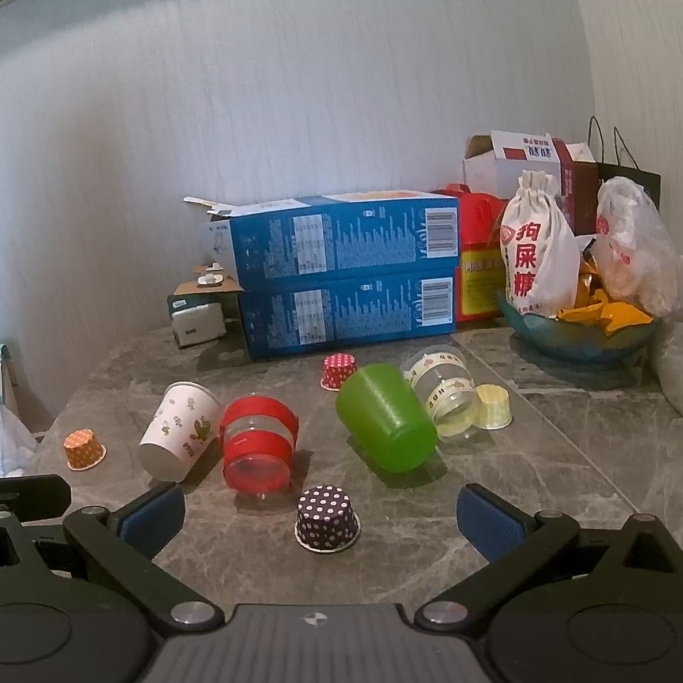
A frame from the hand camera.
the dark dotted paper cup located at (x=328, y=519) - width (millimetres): 48
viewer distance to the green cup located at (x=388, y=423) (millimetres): 348
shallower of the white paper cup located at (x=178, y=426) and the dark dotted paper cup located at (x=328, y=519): dark dotted paper cup
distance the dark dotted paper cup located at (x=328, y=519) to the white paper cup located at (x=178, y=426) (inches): 6.6
